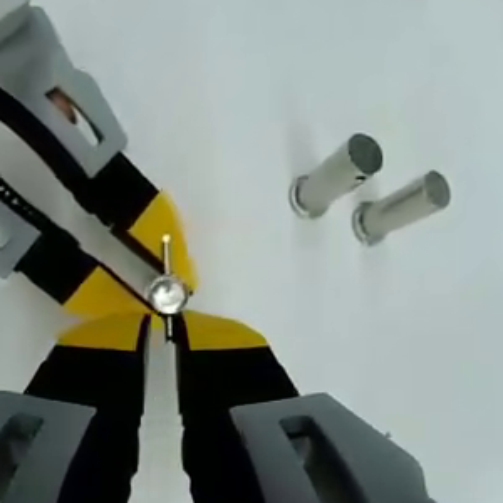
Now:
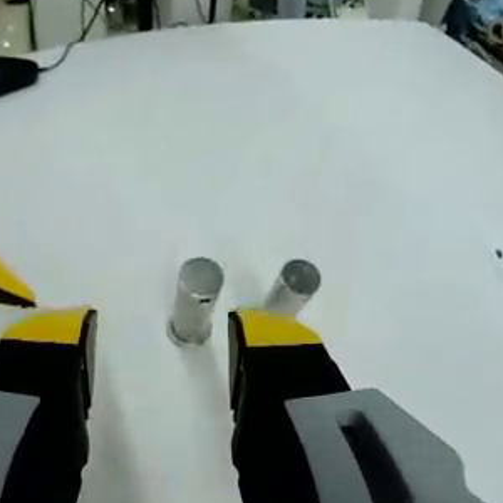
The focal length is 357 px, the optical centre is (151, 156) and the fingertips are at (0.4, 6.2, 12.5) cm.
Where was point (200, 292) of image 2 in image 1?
[361, 168]
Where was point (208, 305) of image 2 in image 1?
[360, 183]
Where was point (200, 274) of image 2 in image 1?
[364, 151]
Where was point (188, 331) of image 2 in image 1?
[311, 202]
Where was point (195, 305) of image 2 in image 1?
[340, 180]
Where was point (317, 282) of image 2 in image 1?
[447, 200]
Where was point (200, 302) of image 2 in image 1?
[356, 178]
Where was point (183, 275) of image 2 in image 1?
[349, 147]
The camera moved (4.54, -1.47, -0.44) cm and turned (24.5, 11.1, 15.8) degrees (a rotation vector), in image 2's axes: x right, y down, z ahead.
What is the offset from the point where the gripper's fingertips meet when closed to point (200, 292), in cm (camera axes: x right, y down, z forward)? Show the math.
Same point in image 1: (361, 168)
Lens distortion: too large to triangulate
Depth by eye ≈ 13.7 cm
Right of the camera ≈ 2.0 cm
Down from the camera ≈ 5.5 cm
From the fingertips = (right, down, depth) − fingertips = (2.0, 5.5, 13.7) − (0.4, 6.2, 12.5) = (1.6, -0.7, 1.2) cm
Would the fingertips close on that exact spot? maybe
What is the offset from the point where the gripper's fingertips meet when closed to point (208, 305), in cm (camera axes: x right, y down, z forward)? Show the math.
Same point in image 1: (360, 183)
Lens distortion: too large to triangulate
Depth by eye ≈ 14.1 cm
Right of the camera ≈ 2.4 cm
Down from the camera ≈ 6.3 cm
From the fingertips = (right, down, depth) − fingertips = (2.4, 6.3, 14.1) − (0.4, 6.2, 12.5) = (2.0, 0.1, 1.6) cm
Would the fingertips close on that exact spot? no
